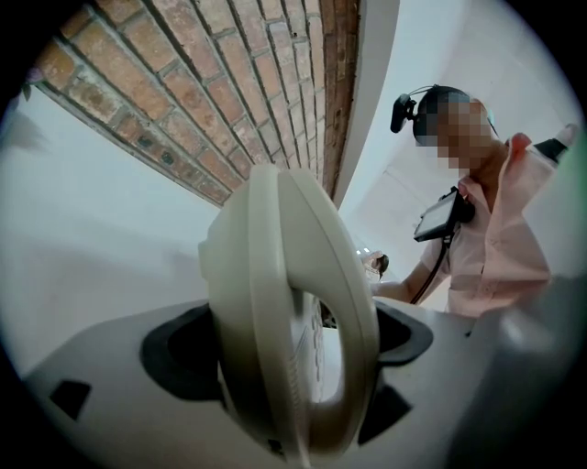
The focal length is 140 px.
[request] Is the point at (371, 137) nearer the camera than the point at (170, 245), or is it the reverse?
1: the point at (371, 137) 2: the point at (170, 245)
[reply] 2
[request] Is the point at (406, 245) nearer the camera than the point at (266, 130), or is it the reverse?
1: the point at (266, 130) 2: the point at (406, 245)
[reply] 1
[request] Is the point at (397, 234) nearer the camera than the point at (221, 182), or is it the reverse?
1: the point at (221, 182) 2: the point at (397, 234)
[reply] 1
